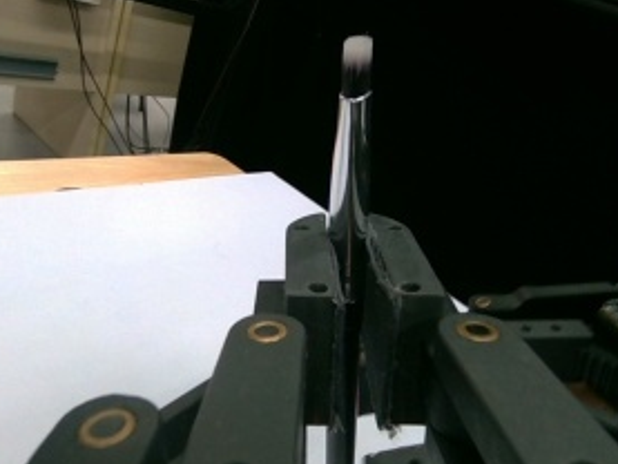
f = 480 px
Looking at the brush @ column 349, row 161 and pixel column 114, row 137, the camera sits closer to the brush @ column 349, row 161.
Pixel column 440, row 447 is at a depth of 73 mm.
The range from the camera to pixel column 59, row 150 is 1733 mm.
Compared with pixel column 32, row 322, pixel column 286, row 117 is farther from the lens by 1254 mm.
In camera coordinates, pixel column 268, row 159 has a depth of 1618 mm.
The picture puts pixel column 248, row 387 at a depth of 61 mm.
